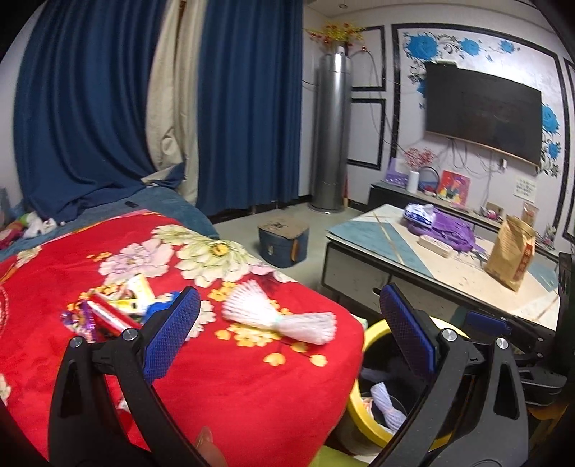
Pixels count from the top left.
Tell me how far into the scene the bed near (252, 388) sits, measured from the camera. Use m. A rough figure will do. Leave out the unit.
0.2

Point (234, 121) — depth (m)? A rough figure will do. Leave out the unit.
1.7

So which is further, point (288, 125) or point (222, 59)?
point (288, 125)

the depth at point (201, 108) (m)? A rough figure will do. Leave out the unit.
1.5

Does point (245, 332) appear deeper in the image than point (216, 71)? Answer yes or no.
no

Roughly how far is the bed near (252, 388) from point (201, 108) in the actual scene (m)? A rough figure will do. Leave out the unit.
1.9

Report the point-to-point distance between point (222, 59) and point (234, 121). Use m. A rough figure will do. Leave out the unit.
0.6

